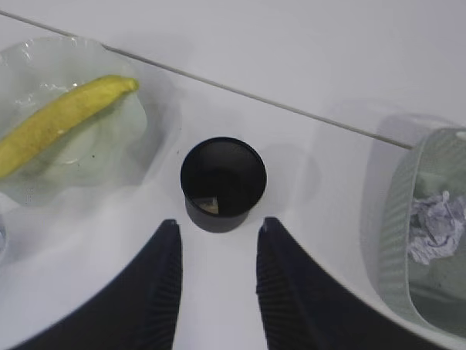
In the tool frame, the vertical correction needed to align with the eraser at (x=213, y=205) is 0.165 m down.
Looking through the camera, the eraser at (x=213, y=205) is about 0.436 m away.
